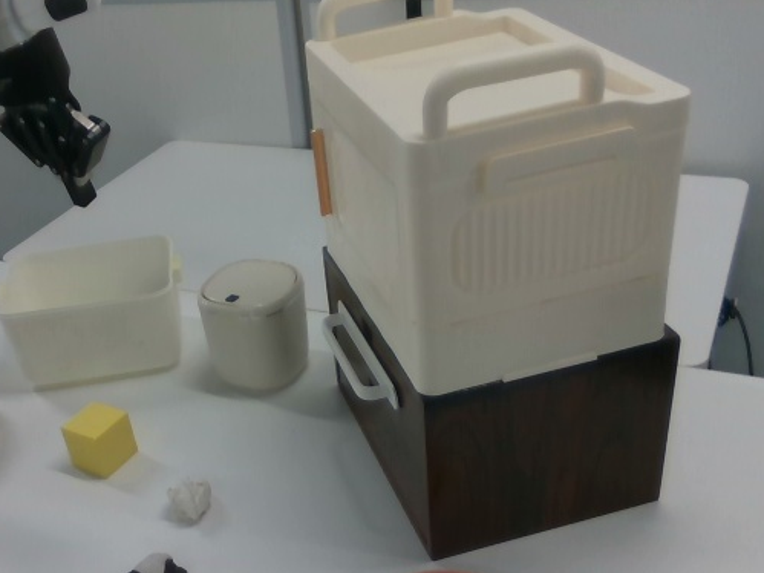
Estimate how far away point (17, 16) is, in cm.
73.5
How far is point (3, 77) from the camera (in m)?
0.77
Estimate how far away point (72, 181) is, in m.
0.88
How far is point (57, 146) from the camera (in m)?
0.83
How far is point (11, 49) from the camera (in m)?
0.78
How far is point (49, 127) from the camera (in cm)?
82.0
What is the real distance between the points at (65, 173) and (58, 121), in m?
0.07
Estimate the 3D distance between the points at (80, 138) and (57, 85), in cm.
5.0
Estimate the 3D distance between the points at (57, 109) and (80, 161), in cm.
5.4
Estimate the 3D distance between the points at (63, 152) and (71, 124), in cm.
3.7
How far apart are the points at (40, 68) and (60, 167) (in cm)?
11.6
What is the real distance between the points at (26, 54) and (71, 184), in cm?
14.6
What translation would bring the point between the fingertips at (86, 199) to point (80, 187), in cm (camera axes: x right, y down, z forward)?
-0.1, -0.8, -2.4
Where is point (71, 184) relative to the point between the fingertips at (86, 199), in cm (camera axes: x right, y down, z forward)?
-0.9, -1.0, -2.7
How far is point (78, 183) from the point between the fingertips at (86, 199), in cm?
3.1
